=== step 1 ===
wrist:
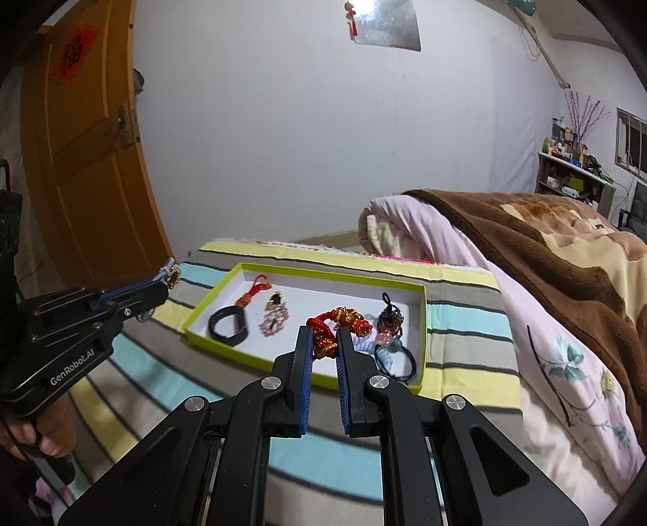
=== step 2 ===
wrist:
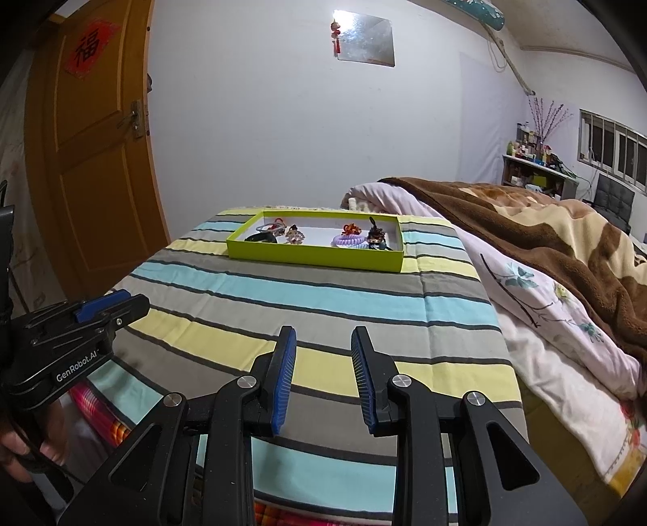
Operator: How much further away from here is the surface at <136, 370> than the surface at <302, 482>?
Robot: 7.0 centimeters farther.
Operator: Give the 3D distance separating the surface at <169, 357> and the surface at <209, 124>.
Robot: That's roughly 133.3 centimeters.
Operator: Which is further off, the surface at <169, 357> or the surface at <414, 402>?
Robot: The surface at <169, 357> is more distant.
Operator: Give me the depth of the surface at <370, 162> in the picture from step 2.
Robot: Its depth is about 146.1 centimeters.
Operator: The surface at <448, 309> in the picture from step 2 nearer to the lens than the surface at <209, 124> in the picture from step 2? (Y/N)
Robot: Y
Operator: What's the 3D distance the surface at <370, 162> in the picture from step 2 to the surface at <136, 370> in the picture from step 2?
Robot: 158.3 centimeters
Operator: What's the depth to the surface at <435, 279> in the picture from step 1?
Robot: About 35.6 centimeters.
